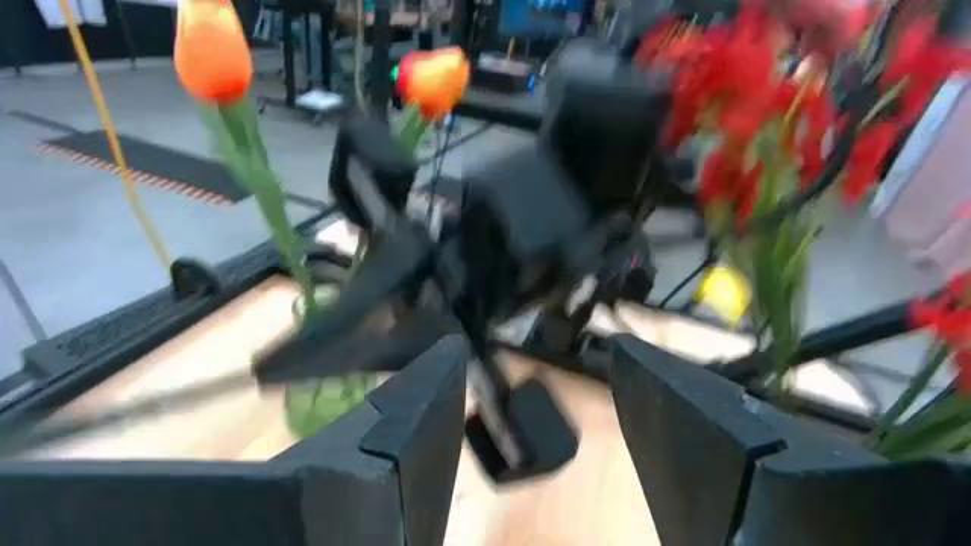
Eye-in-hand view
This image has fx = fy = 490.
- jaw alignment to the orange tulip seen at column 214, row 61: 0.136 metres left, 0.072 metres up
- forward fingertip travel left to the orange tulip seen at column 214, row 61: 0.145 metres
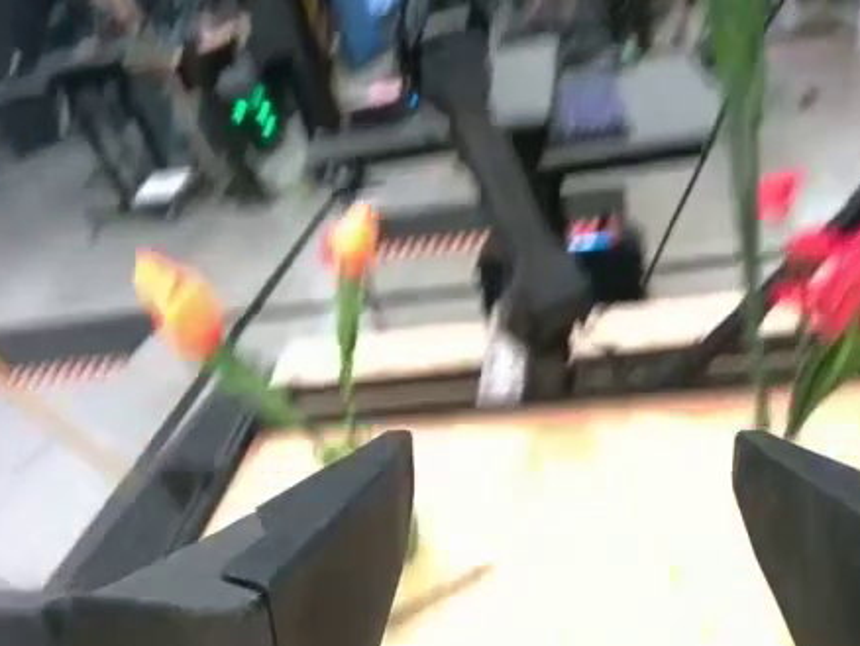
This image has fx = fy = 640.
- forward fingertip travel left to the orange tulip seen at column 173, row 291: 0.249 metres
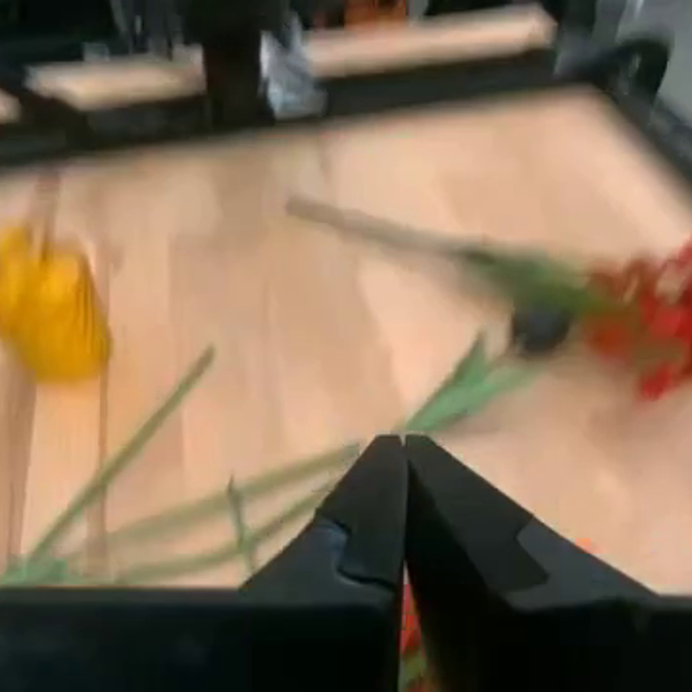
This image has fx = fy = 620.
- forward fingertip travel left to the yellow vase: 0.252 metres
